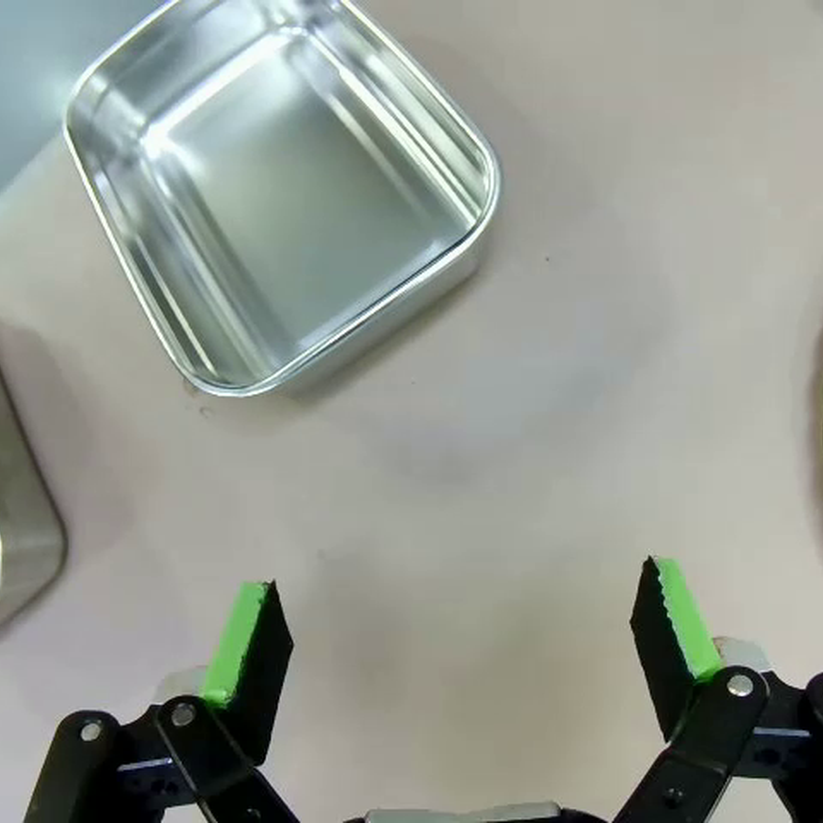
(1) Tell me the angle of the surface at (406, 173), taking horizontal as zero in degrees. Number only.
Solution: 4
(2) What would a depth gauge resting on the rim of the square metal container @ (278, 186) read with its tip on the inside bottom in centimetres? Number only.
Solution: 5.4
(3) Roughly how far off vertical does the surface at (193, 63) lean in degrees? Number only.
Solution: 11
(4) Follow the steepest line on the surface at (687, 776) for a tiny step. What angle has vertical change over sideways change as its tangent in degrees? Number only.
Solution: 70
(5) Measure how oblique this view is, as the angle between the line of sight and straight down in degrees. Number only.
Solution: 11
